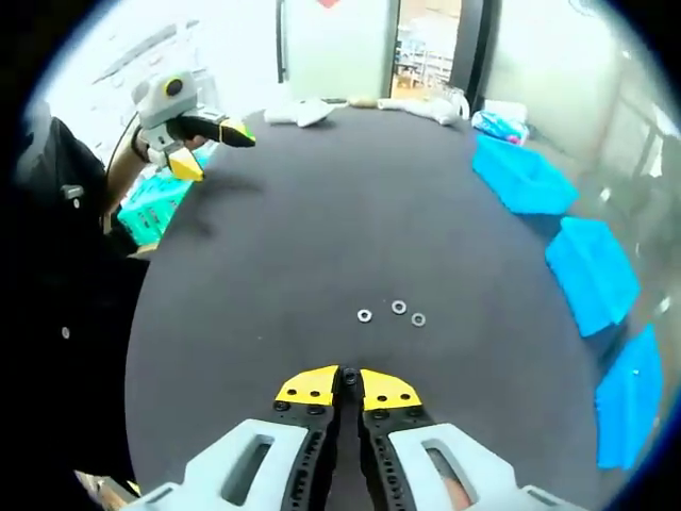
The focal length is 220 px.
(1) How far apart, point to point, are the spot at pixel column 314, row 86 and the spot at pixel column 271, row 211?
[A] 111.0 centimeters
[B] 156.1 centimeters
[C] 219.6 centimeters
[D] 309.0 centimeters
Solution: B
(2) Looking at this photo, what's the depth of the spot at pixel column 195, row 244?
[A] 17.7 centimeters
[B] 10.1 centimeters
[C] 5.8 centimeters
Solution: A
(3) Which one is farther, camera-wise: the spot at pixel column 534, row 294 or the spot at pixel column 314, row 86?
[A] the spot at pixel column 314, row 86
[B] the spot at pixel column 534, row 294
Solution: A
